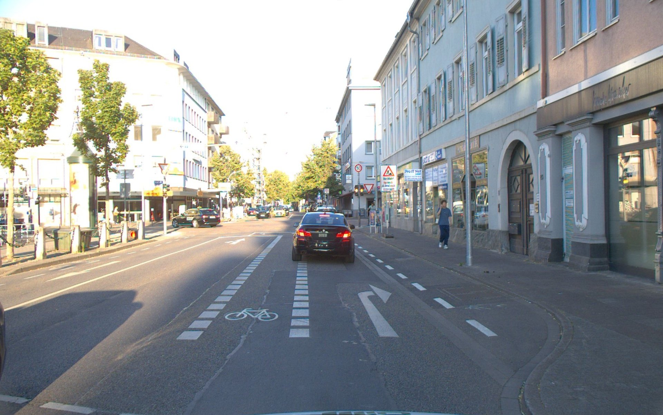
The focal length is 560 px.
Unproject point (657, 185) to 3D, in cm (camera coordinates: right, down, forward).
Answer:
(581, -33, 1009)

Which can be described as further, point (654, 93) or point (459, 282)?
point (459, 282)

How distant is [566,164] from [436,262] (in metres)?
4.28

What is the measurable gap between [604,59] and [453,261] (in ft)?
21.0

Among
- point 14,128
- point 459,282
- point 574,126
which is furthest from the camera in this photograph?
point 14,128

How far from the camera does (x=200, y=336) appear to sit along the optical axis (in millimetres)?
6952

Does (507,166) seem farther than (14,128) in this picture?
No

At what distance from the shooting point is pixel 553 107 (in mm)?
13659

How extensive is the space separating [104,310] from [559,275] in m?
8.58

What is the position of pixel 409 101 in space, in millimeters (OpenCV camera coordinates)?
(4223, -5658, 32404)

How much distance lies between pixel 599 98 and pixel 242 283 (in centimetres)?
836

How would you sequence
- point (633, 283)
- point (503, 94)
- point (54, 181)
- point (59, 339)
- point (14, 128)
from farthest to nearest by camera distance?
point (54, 181)
point (14, 128)
point (503, 94)
point (633, 283)
point (59, 339)

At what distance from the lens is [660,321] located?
7066mm

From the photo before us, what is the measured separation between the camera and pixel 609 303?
8.29 meters

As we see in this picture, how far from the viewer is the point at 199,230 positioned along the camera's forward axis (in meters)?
43.7

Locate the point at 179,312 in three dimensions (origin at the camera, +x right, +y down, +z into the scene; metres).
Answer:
(-2.44, 1.59, 8.61)

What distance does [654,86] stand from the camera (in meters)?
9.79

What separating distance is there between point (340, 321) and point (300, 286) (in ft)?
12.4

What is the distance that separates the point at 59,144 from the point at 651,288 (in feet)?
184

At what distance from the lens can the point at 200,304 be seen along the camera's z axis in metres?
9.21

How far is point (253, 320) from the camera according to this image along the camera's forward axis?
7.98m

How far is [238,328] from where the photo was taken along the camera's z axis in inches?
294

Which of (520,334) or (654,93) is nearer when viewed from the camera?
(520,334)
